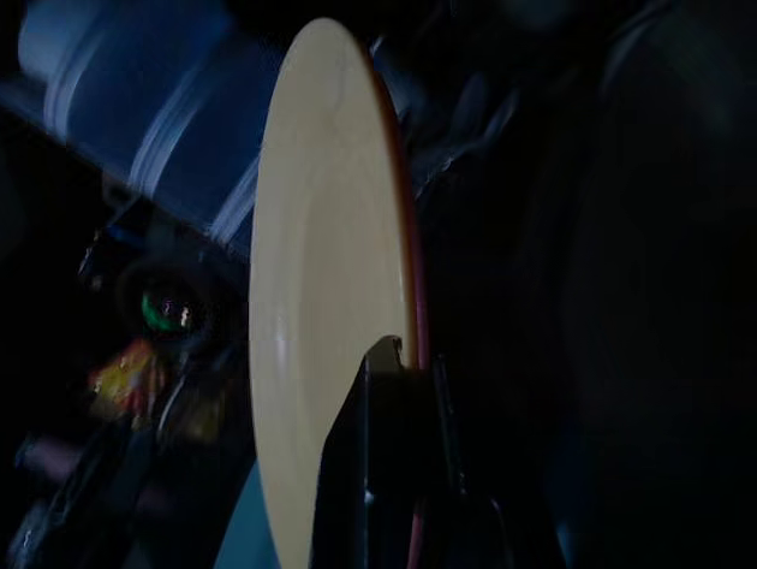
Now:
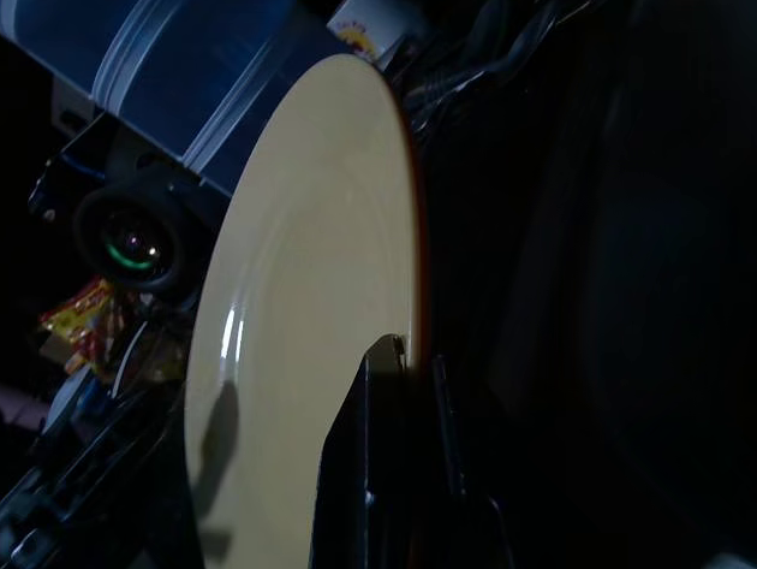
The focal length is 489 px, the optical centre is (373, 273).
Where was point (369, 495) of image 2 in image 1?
on the gripper
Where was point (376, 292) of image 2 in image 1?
hidden
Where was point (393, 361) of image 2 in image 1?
on the gripper
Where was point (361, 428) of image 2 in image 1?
on the gripper
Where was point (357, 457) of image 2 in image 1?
on the gripper
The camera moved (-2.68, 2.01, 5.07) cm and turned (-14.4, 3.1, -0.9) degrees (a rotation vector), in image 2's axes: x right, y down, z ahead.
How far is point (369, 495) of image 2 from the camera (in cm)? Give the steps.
In image 1: it moves with the camera, so can't triangulate
Depth ≈ 6.8 cm
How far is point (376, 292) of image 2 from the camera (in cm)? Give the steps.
In image 1: hidden, so can't triangulate
Depth ≈ 14.2 cm
